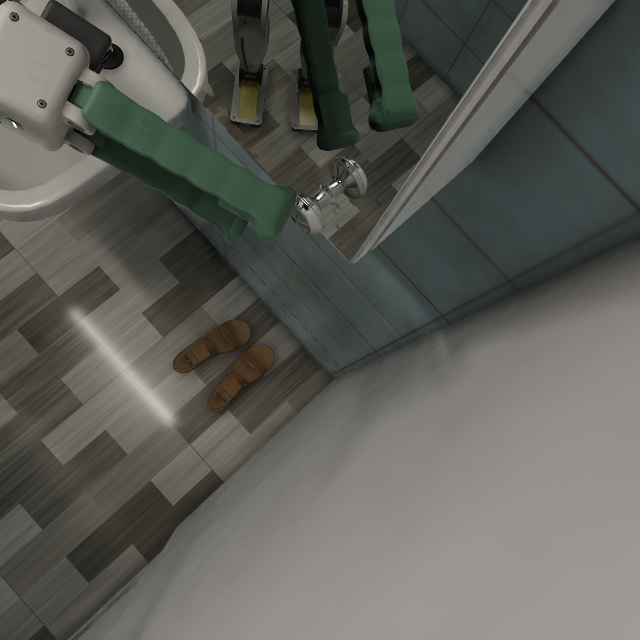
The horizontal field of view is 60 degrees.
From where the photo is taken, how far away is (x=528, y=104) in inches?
16.05

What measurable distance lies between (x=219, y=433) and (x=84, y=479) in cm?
40.1

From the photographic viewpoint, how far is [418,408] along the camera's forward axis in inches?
19.51

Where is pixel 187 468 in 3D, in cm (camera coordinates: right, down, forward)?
(-39.3, 44.1, 165.0)

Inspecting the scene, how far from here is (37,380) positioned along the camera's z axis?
1636 millimetres

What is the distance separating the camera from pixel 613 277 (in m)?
0.38

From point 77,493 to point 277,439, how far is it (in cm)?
62.7

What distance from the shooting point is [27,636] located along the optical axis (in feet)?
4.97

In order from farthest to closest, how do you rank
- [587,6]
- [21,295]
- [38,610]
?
[21,295]
[38,610]
[587,6]

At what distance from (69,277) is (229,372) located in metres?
0.57

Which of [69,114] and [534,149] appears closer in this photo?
[69,114]

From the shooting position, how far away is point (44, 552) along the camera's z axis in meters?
1.56

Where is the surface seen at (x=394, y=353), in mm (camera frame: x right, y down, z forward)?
(138, 62, 1030)

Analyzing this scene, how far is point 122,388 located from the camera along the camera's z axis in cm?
166.5

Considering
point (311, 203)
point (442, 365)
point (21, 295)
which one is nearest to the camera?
point (311, 203)

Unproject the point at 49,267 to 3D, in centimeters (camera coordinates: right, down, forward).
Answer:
(-82.7, -16.0, 169.9)

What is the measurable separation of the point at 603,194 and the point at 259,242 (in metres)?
0.96

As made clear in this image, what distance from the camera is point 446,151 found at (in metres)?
0.30

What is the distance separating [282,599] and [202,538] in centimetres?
62.3

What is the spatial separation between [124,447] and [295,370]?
1.819 ft

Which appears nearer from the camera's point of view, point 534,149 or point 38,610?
point 534,149

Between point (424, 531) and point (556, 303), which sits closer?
point (424, 531)

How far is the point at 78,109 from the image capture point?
0.940 feet
